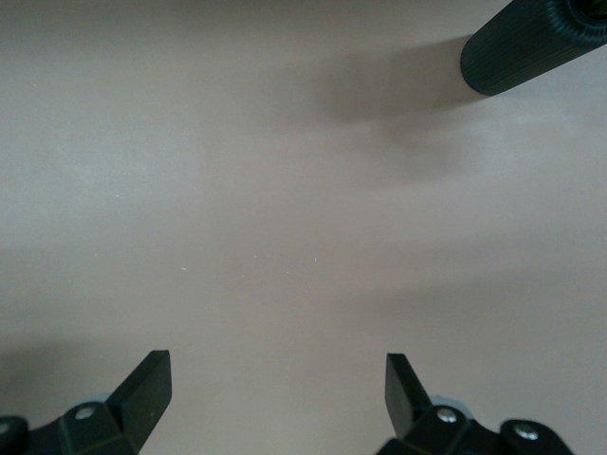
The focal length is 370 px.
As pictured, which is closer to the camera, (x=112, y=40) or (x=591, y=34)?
(x=591, y=34)

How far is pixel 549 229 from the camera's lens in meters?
0.574

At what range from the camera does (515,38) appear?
41.1 centimetres

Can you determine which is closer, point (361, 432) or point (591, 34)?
point (591, 34)

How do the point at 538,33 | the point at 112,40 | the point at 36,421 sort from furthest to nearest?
the point at 36,421, the point at 112,40, the point at 538,33

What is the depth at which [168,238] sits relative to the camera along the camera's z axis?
1.801ft

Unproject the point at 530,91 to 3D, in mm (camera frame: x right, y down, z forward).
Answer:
(341, -209, 552)

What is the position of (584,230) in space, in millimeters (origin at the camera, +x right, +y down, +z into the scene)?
(442, 3, 577)

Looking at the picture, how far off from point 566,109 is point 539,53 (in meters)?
0.213

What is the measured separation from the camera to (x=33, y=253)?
54.2 cm

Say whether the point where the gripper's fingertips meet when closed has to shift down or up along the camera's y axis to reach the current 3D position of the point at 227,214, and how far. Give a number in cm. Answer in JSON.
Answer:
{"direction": "up", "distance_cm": 8.1}

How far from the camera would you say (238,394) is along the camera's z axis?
577 millimetres

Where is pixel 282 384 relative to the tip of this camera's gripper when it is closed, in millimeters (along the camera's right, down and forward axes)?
(-27, 186, 415)

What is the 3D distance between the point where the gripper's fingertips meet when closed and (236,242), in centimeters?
40.3

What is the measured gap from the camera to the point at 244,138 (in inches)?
21.27

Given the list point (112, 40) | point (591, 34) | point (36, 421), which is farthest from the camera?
point (36, 421)

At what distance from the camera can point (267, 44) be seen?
1.736ft

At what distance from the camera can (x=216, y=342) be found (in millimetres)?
568

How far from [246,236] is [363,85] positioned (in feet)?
0.932

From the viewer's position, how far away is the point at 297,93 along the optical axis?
1.763ft

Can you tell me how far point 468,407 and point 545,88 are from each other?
0.517 m

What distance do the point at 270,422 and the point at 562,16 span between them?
645 millimetres

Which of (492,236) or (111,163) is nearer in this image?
(111,163)

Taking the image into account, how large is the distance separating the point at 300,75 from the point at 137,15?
0.802ft

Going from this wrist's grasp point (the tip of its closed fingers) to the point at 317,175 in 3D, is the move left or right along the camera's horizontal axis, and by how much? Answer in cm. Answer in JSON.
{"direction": "right", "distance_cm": 2.8}

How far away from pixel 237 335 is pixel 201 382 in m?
0.096

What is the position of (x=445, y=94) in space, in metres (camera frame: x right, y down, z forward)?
(0.209, -0.202, 0.547)
